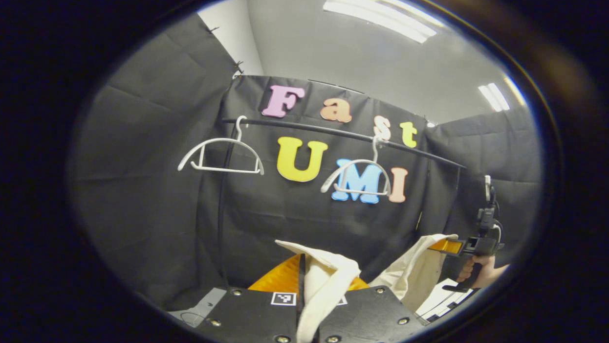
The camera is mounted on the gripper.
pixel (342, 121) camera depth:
115.9 centimetres
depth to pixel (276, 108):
116.1 centimetres
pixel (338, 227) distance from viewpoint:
103.2 centimetres
